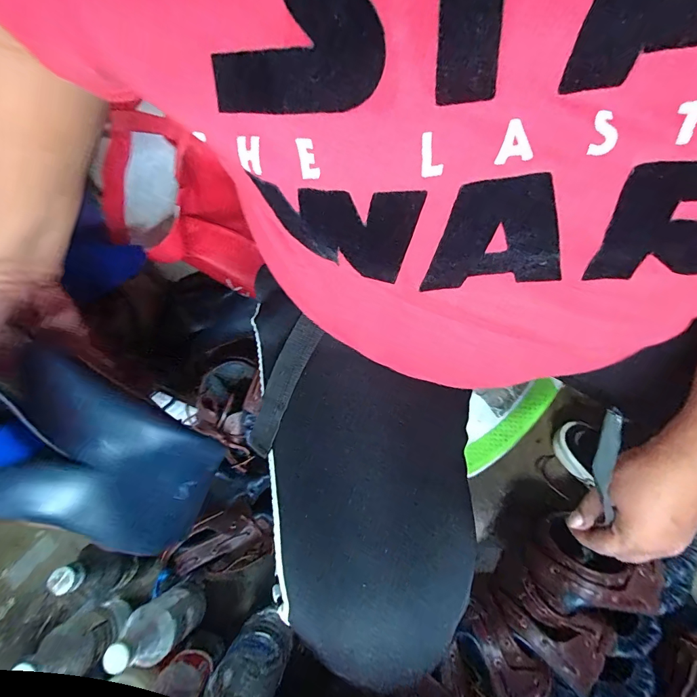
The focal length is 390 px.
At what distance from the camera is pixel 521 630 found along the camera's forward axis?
500 mm

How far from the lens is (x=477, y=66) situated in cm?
11.7

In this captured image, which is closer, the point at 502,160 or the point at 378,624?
the point at 502,160

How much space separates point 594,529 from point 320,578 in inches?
9.95

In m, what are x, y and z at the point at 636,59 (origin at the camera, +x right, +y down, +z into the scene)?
(0.082, -0.082, 0.111)

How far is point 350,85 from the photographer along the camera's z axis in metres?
0.12

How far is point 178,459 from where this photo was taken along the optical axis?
308mm

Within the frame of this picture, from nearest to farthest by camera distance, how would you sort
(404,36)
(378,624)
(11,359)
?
(404,36), (378,624), (11,359)

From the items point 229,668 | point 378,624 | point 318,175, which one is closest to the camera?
point 318,175

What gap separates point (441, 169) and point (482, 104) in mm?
21

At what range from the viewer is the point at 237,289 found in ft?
1.99

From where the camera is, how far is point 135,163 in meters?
0.56

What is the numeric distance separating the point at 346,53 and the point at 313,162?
33mm

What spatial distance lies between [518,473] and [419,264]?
2.174ft

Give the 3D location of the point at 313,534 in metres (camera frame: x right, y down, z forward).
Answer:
(-0.023, 0.121, 0.254)

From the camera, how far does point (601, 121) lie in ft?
0.39

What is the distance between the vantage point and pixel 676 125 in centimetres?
11.6

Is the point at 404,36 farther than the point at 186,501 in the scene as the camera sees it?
No

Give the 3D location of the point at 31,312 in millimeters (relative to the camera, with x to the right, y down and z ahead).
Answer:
(-252, -29, 309)

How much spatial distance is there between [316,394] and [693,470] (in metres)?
0.28

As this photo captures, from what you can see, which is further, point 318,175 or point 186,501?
point 186,501

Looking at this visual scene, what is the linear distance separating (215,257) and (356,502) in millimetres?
435

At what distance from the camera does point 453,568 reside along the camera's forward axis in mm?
271
